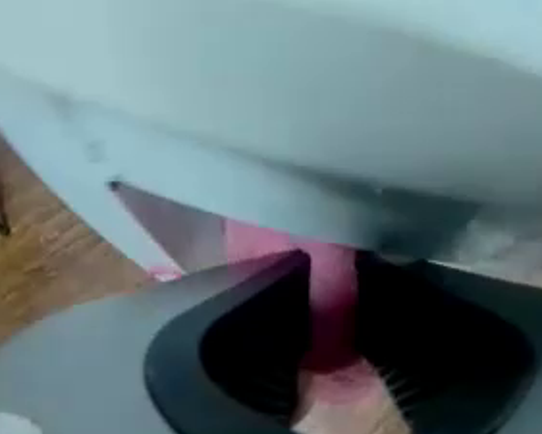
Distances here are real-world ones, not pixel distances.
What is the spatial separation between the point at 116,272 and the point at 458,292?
83.2 centimetres

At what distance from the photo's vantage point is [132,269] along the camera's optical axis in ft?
2.507

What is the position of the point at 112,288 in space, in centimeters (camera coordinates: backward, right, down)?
(-74.3, -39.3, 19.5)

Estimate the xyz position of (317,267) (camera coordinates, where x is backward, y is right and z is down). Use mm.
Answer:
(-106, 16, 18)

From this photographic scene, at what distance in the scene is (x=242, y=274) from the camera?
91 mm

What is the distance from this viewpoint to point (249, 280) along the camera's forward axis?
0.088m

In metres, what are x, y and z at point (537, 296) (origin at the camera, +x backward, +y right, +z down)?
(-0.055, 0.060, 0.024)

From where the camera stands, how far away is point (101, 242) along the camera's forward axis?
2.586ft

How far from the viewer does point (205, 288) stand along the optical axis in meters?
0.083

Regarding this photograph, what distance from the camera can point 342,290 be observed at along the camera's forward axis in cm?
10.5

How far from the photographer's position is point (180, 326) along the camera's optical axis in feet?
0.221

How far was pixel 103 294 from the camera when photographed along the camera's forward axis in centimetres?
73.6

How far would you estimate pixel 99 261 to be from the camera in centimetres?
76.7
